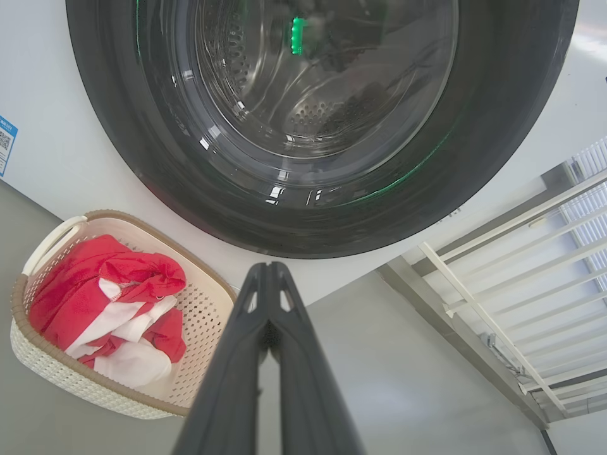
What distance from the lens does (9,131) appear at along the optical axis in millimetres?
394

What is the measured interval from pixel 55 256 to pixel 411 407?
123.4 centimetres

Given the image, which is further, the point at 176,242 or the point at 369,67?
the point at 176,242

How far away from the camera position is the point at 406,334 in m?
1.478

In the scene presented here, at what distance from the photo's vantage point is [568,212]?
1508mm

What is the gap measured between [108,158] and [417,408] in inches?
51.33

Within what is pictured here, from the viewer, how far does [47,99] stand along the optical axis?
1.206ft

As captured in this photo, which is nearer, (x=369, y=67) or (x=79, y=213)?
(x=369, y=67)

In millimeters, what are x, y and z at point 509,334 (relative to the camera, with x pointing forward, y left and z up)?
(1930, -1249, -652)

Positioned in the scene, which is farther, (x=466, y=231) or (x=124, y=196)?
(x=466, y=231)

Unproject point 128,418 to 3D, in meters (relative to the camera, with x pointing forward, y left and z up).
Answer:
(0.419, 0.265, -0.291)

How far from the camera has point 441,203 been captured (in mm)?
399

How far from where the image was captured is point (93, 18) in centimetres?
29.1

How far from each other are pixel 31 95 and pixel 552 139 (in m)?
0.657

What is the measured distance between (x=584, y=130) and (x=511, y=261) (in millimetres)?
1557

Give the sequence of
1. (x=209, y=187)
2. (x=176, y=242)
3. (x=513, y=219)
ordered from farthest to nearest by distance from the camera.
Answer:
(x=513, y=219)
(x=176, y=242)
(x=209, y=187)

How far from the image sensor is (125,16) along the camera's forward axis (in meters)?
0.296

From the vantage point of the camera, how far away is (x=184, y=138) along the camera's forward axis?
0.371m

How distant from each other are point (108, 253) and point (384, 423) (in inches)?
37.54

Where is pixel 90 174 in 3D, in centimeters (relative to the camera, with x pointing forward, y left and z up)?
(42.8, 31.7, 8.1)

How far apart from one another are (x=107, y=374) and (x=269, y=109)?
419mm

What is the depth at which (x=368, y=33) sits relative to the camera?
0.342 m

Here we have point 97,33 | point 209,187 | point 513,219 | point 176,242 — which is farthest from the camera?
point 513,219
